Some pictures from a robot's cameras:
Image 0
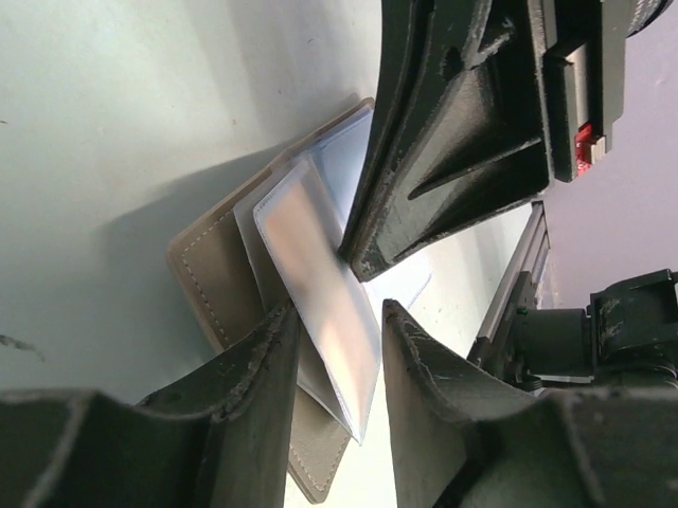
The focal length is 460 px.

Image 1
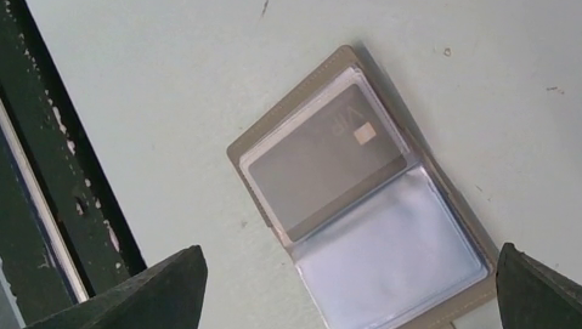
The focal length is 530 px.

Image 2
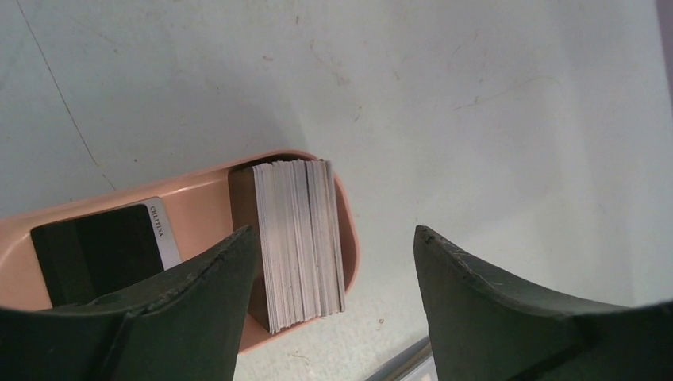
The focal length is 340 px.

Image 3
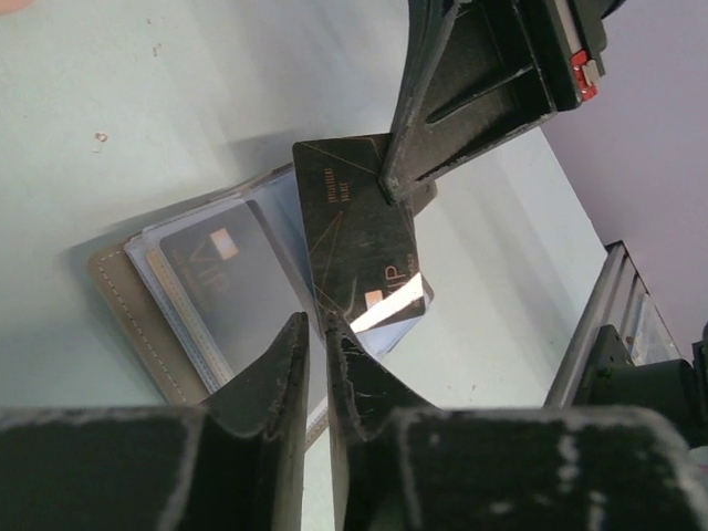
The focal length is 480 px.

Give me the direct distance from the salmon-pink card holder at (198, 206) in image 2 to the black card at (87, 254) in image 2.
About 6.1 cm apart.
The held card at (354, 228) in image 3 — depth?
It's about 20.7 cm away.
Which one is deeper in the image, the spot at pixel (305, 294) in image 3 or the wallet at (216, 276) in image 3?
My answer is the spot at pixel (305, 294) in image 3.
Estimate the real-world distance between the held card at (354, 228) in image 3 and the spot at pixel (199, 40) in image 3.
Looks like 12.2 cm.
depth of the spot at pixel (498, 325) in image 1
Looks like 26.2 cm.
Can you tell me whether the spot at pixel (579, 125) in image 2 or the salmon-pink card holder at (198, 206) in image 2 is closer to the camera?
Looks like the salmon-pink card holder at (198, 206) in image 2.
